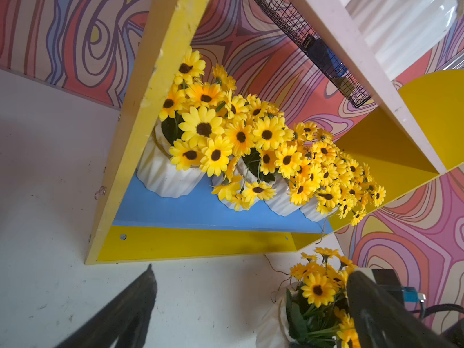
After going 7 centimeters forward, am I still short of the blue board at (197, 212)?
yes
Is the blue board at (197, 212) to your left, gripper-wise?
yes
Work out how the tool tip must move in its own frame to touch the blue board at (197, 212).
7.9 centimeters to the left, 9.7 centimeters down and 17.4 centimeters forward
